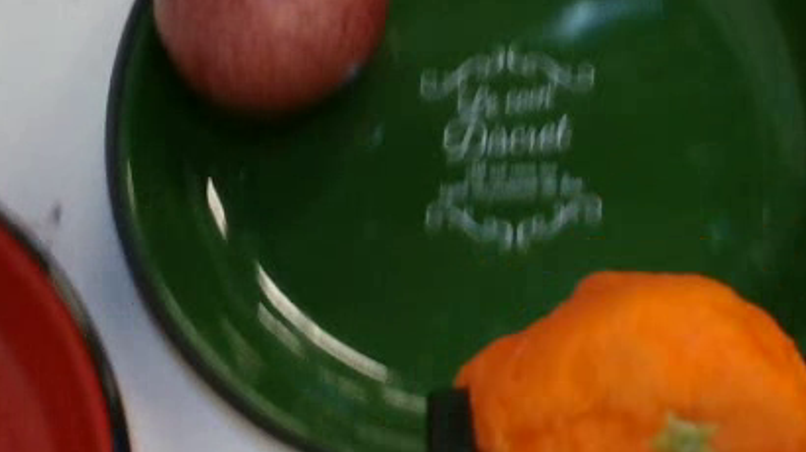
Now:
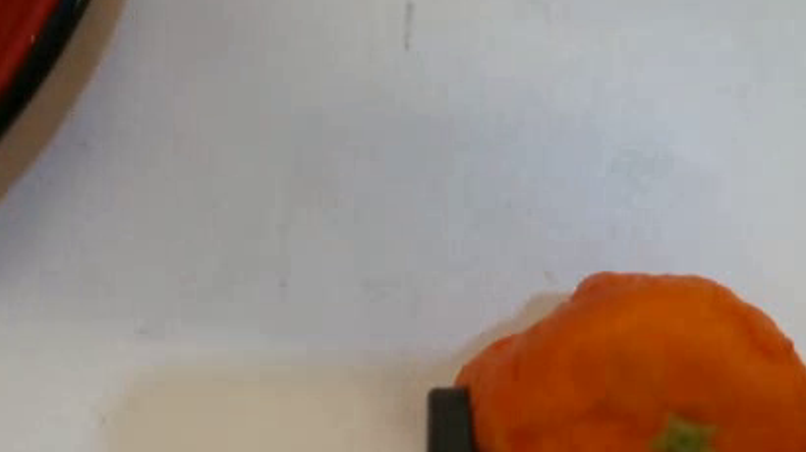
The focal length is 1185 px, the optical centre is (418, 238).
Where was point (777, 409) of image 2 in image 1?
moved
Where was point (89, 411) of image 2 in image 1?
out of view
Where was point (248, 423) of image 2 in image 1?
out of view
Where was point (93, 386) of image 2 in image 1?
out of view
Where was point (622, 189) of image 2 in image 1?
out of view
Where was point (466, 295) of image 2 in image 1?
out of view
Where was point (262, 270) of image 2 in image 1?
out of view
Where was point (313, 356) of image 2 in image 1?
out of view
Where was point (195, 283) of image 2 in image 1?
out of view
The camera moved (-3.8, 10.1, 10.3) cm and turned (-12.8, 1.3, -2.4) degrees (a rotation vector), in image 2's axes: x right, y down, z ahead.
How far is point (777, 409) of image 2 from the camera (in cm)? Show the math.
In image 1: it moved, so can't triangulate
Depth by eye: about 15.5 cm
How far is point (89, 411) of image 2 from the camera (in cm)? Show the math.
In image 1: out of view, so can't triangulate
Depth by eye: about 24.9 cm
